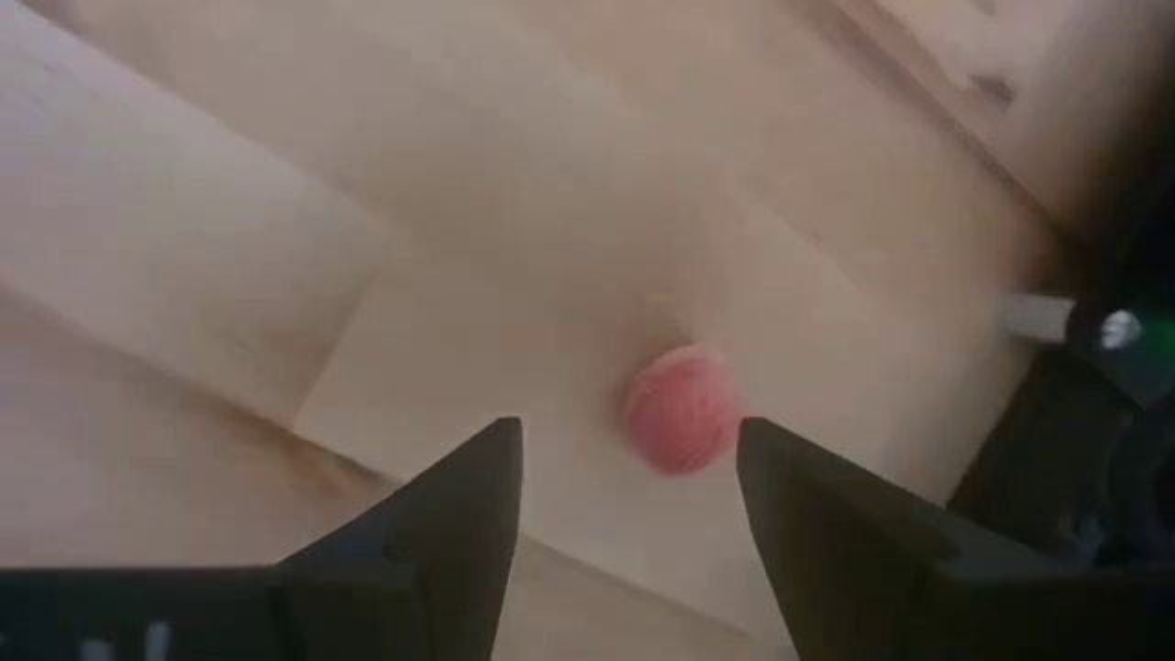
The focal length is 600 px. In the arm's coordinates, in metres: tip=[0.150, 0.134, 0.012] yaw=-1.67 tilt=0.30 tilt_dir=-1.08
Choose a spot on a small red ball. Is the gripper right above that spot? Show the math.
Small red ball: pixel (680, 408)
Going straight down, the gripper lands at: (595, 390)
Error right in the picture ≈ 0.020 m
Error up in the picture ≈ -0.005 m
Picture right, in the arm's axes = (cos(yaw), sin(yaw)) = (cos(-1.67), sin(-1.67)) = (-0.099, -0.995)
Picture up, in the arm's axes = (-sin(yaw), cos(yaw)) = (0.995, -0.099)
Move = error right × picture right + error up × picture up = 0.020 × (-0.099, -0.995) + (-0.005) × (0.995, -0.099) = (-0.007, -0.019) m
Target = tip + move = (0.150, 0.134) + (-0.007, -0.019) = (0.143, 0.115) m
Length of the move = √((-0.007)² + (-0.019)²) = 0.02025 m
Lined up (within 0.02 m)? 0.02025 ≥ 0.02, so no
